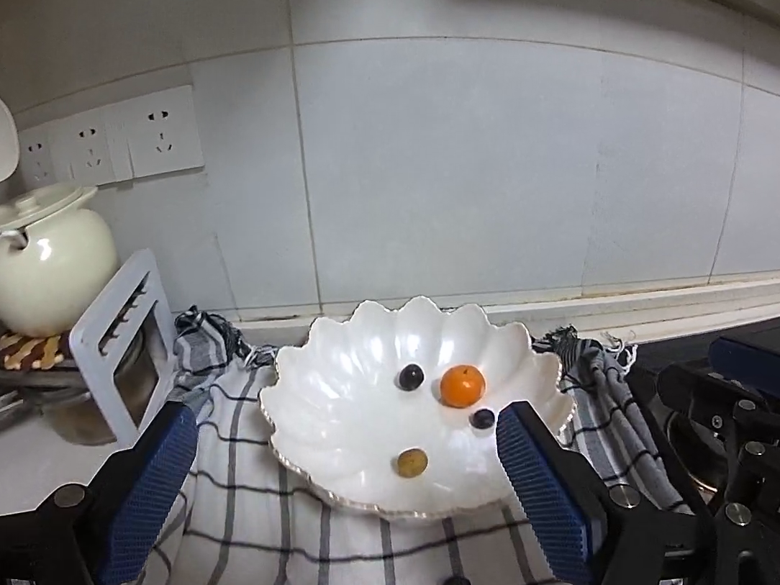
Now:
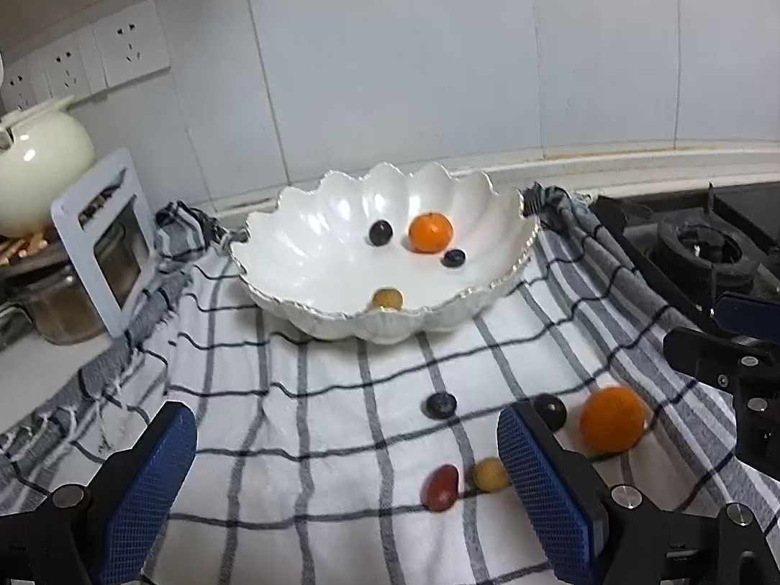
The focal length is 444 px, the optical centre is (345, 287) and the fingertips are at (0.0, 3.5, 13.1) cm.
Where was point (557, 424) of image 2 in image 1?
out of view
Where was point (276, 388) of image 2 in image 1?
[299, 554]
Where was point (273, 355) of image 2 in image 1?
[296, 512]
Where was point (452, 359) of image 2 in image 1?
[471, 536]
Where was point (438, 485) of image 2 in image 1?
out of view
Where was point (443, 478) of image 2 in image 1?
out of view
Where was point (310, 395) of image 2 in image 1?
[332, 561]
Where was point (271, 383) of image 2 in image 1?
[294, 546]
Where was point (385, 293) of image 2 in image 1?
[411, 455]
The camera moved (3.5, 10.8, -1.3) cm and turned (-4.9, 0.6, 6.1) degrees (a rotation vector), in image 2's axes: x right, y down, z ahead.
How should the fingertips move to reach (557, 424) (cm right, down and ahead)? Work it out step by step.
Match in image 1: out of view, so can't triangulate
Depth by eye ≈ 25.9 cm
Right of the camera ≈ 14.0 cm
Down from the camera ≈ 9.0 cm
Offset = (right, down, depth) - fingertips = (14.0, 9.0, 25.9) - (0.0, 3.5, 13.1) = (14.0, 5.5, 12.8) cm
Is that point where the fingertips would close? no
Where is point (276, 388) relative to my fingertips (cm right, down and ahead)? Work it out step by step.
Match in image 1: (299, 554)
Lens distortion: too large to triangulate
Depth by eye ≈ 33.1 cm
Right of the camera ≈ -5.3 cm
Down from the camera ≈ 7.8 cm
Offset = (right, down, depth) - fingertips = (-5.3, 7.8, 33.1) - (0.0, 3.5, 13.1) = (-5.3, 4.3, 20.0) cm
Is that point where the fingertips would close? no
